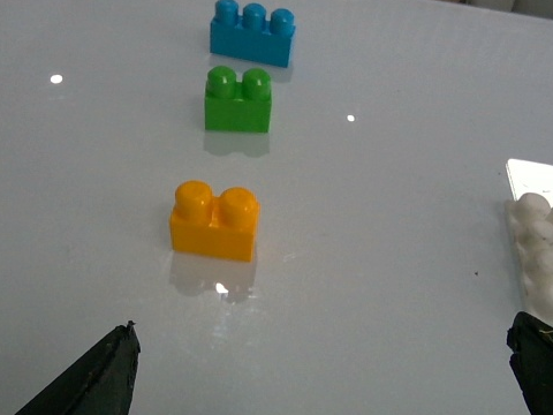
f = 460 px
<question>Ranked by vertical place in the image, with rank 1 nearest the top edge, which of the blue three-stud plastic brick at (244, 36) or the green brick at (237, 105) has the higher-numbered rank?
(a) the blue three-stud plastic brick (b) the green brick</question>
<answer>(b)</answer>
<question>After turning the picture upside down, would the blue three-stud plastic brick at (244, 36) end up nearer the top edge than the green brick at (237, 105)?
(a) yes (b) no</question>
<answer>(b)</answer>
